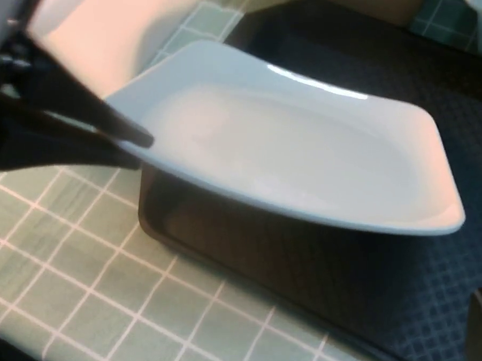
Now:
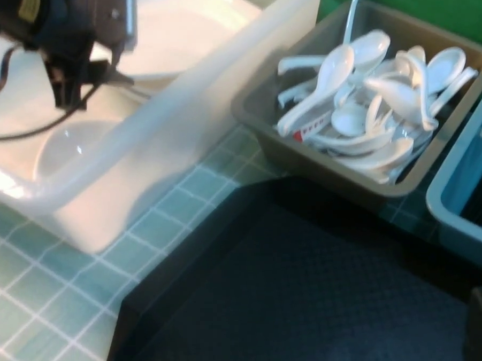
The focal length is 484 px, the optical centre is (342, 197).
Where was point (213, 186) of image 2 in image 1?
[221, 21]
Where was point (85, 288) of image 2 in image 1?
hidden
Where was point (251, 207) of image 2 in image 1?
[265, 35]
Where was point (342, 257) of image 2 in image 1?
[372, 79]
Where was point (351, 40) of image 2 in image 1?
out of view
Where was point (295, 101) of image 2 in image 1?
out of view
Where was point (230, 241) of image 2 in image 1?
hidden
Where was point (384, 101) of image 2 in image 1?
out of view
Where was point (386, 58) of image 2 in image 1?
out of view
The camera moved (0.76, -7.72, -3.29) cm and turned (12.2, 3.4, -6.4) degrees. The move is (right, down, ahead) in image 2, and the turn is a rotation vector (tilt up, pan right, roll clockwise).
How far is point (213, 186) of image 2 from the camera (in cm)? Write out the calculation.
In image 1: (221, 21)
Lens distortion: small
Without the rotation = (221, 21) rotated by (-12.2, -3.4, 6.4) degrees = (212, 116)
Disparity in y = 116 - 186 = -70 px
Pixels from centre = 116 - 197 = -81 px
Depth = (focal length · move down - pixels from centre · move ahead) / disparity = (484 · (-7.72) - (-81) · (-3.29)) / (-70) = (-3736.48 - 266.49) / (-70) = -4002.97 / (-70) = 57.2 cm
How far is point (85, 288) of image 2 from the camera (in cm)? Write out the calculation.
In image 1: hidden, so can't triangulate
Depth by eye ≈ 48.2 cm
